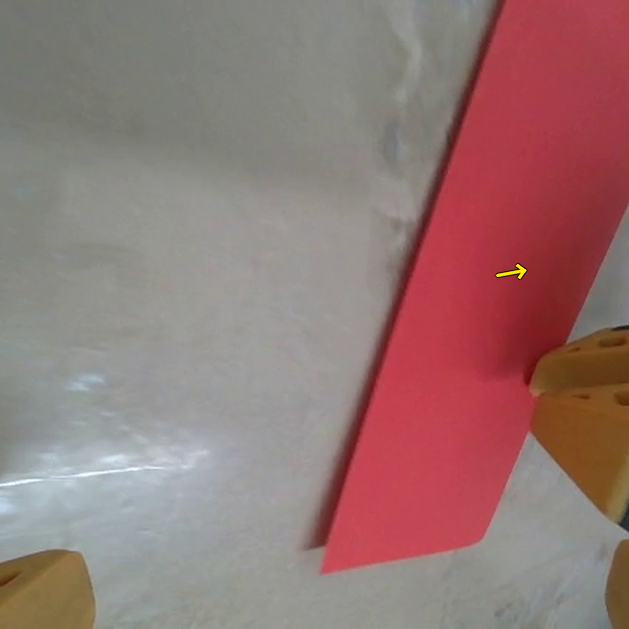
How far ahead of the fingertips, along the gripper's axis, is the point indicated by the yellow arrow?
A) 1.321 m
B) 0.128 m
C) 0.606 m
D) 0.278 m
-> B)
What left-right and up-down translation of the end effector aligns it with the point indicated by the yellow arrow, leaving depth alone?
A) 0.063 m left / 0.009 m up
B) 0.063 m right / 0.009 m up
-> B)
